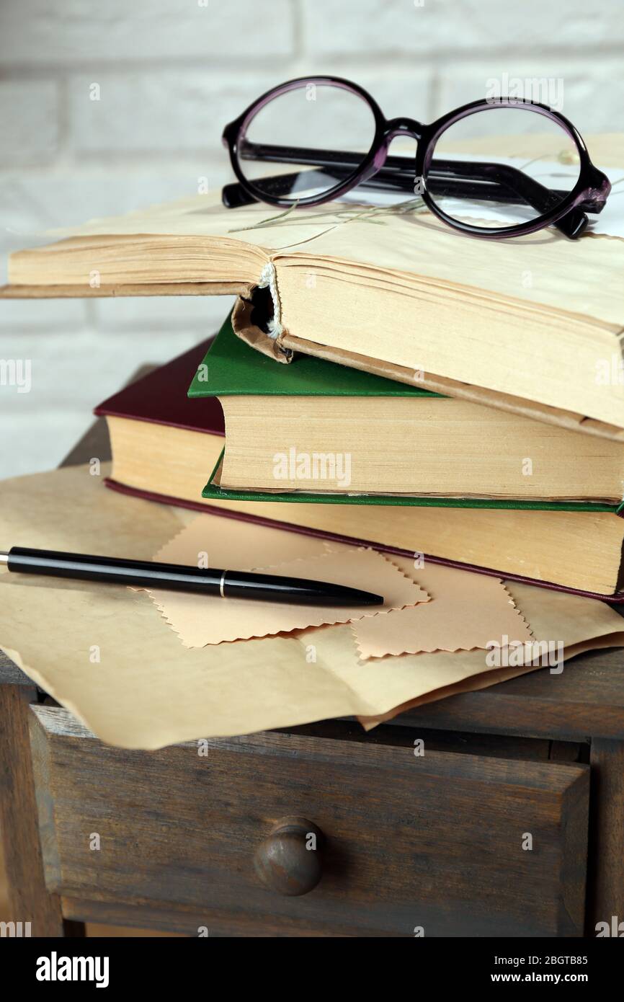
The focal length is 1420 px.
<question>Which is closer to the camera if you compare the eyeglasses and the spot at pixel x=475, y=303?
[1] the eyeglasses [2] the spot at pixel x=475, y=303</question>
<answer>2</answer>
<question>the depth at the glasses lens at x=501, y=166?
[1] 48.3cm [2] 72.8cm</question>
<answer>1</answer>
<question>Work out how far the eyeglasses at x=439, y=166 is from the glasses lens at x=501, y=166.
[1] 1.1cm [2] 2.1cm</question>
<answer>2</answer>
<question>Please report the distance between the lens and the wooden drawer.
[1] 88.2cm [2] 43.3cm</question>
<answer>2</answer>
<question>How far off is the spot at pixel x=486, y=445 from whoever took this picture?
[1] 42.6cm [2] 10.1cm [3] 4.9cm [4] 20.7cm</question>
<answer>1</answer>
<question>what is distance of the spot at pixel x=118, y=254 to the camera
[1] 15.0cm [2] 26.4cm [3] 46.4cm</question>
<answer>3</answer>
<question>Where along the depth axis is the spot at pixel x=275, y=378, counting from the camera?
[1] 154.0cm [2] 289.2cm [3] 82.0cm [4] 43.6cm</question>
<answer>4</answer>
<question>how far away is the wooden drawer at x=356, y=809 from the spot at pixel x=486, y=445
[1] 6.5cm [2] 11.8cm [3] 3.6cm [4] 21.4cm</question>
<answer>2</answer>
